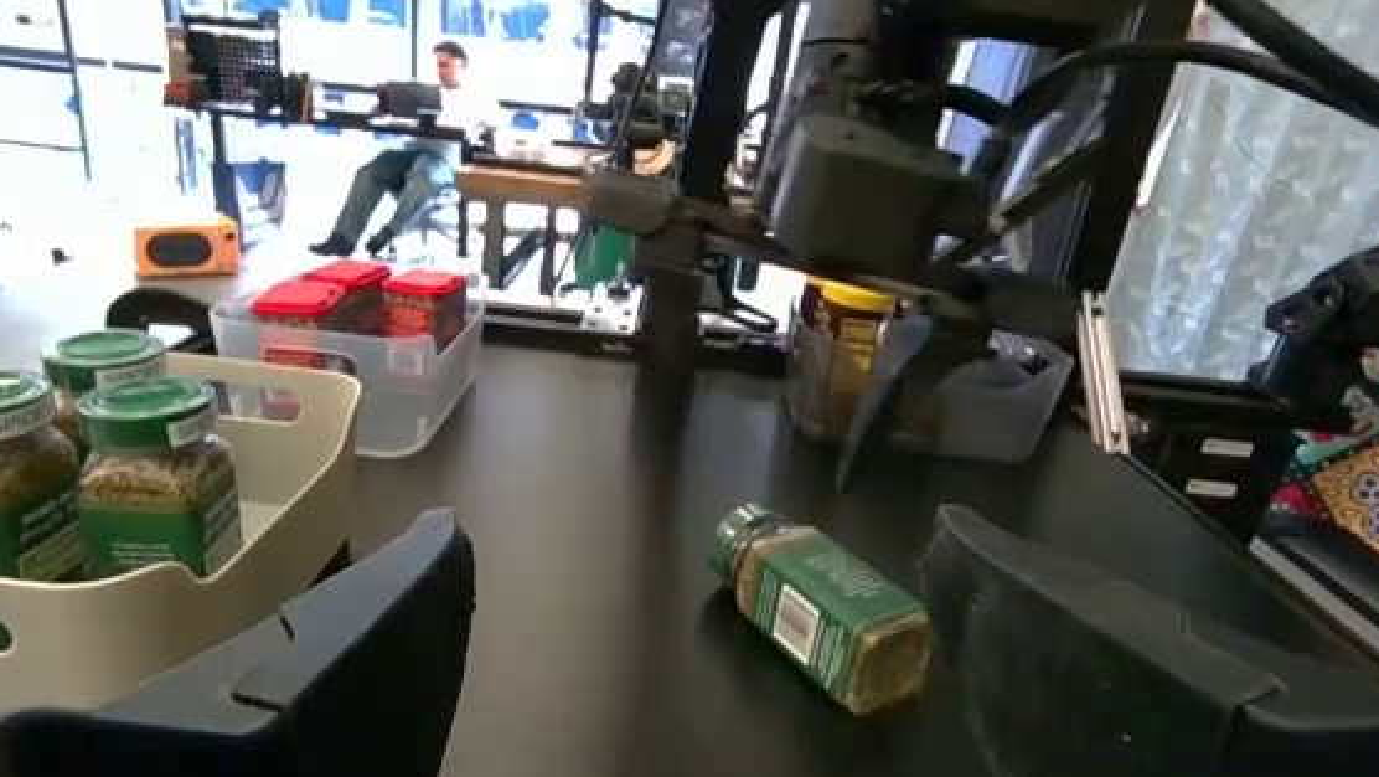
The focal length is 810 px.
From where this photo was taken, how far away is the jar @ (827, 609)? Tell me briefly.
From the lens, the jar @ (827, 609) is about 33.7 centimeters away.
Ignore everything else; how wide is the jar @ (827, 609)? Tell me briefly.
The width across the jar @ (827, 609) works out to 5.5 centimeters.
